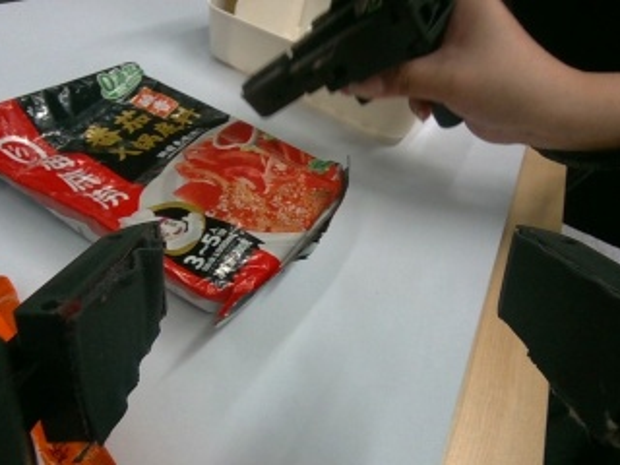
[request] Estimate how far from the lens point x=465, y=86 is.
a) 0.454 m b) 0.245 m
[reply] b
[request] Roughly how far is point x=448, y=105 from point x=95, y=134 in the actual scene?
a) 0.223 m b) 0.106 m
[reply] a
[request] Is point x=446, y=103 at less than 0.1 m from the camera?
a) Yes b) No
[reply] b
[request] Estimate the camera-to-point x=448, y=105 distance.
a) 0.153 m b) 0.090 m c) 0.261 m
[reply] c
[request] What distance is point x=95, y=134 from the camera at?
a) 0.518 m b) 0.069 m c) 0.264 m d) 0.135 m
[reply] c
